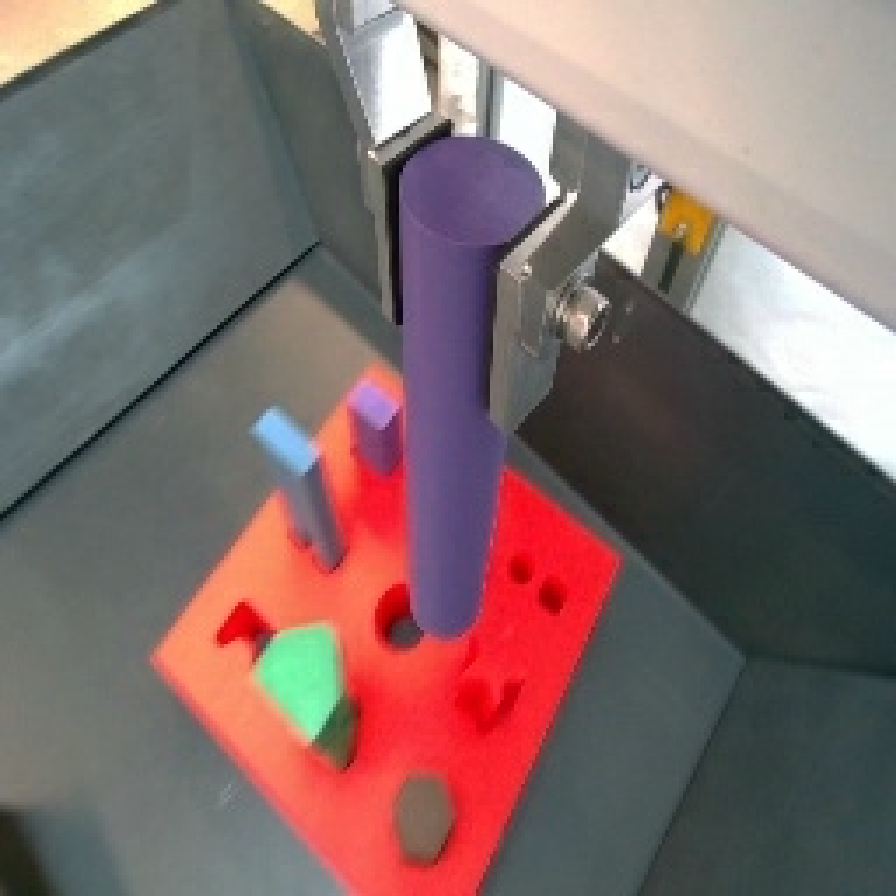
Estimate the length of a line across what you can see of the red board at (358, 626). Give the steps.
Real size: about 23.0 cm
Endpoints: (239, 537), (533, 757)
Apparent size = sqrt((533 - 239)^2 + (757 - 537)^2) = 367 px
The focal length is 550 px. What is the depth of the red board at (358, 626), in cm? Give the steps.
Distance from the camera = focal length * real size / apparent size = 550 * 23.0 / 367 = 34.5 cm
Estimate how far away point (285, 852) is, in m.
0.357
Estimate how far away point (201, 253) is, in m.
0.524
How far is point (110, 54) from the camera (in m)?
0.484
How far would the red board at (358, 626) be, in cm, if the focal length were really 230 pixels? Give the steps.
Distance from the camera = focal length * real size / apparent size = 230 * 23.0 / 367 = 14.4 cm
